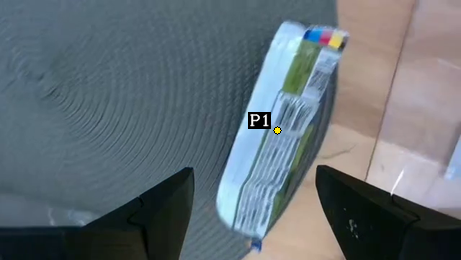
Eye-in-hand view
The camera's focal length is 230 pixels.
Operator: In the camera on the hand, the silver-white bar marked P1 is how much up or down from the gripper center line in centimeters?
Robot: up 1.4 cm
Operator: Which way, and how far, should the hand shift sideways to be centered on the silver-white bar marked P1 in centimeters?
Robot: right 1.4 cm
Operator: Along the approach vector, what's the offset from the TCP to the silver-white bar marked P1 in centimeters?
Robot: 2.1 cm
